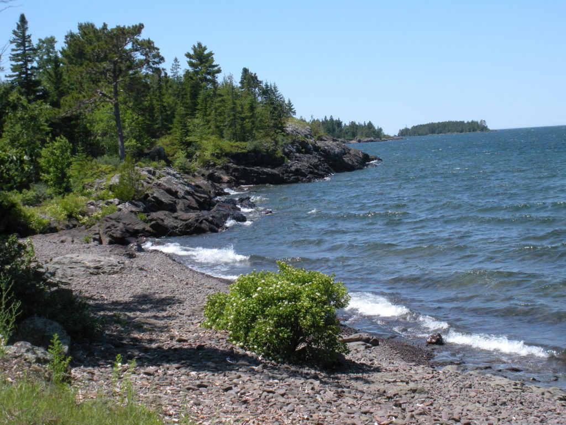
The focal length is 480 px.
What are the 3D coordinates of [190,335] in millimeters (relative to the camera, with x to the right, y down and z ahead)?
(-2056, 2718, 10609)

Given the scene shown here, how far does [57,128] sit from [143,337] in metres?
40.0

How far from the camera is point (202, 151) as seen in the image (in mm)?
63219

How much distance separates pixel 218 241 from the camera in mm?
29922

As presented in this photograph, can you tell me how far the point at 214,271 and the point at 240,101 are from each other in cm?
5649

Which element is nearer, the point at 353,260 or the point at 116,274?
the point at 116,274

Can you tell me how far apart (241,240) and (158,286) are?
44.6ft

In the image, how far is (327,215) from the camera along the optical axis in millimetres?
38562

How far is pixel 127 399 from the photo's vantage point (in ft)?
19.5

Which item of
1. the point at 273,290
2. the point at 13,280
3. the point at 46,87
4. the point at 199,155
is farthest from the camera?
the point at 199,155

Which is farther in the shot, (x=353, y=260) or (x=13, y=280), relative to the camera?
(x=353, y=260)

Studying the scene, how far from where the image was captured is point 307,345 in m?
9.91

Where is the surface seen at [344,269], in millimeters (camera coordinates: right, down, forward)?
(2904, 2670, 22516)

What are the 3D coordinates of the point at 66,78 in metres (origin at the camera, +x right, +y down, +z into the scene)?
(-20.73, -12.81, 45.66)

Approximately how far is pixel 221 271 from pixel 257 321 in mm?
13251

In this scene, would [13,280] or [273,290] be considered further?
[273,290]

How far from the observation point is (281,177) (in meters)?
66.6

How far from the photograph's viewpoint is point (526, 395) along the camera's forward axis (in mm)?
9742

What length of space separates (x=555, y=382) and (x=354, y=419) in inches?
267

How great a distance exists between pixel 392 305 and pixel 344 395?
9222 millimetres

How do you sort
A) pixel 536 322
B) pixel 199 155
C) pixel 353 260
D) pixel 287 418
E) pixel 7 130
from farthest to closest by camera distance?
1. pixel 199 155
2. pixel 7 130
3. pixel 353 260
4. pixel 536 322
5. pixel 287 418

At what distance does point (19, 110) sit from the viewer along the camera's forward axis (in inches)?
1307

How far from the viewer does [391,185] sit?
5875 centimetres
